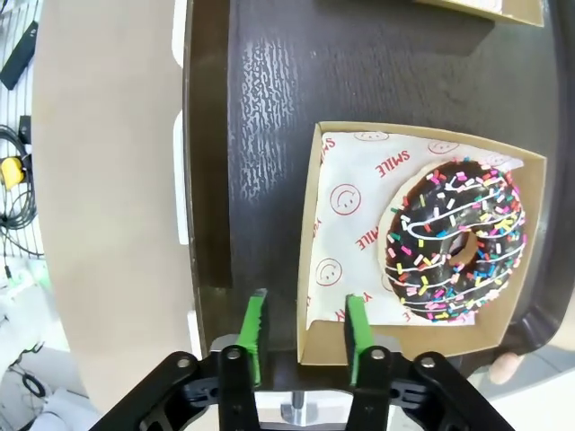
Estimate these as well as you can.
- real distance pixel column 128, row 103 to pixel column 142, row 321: 31.9 cm
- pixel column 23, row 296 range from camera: 51.5 cm
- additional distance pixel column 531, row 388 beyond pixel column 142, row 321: 11.7 cm
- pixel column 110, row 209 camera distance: 40.5 cm
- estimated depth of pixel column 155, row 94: 37.0 cm
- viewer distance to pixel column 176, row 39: 33.2 cm
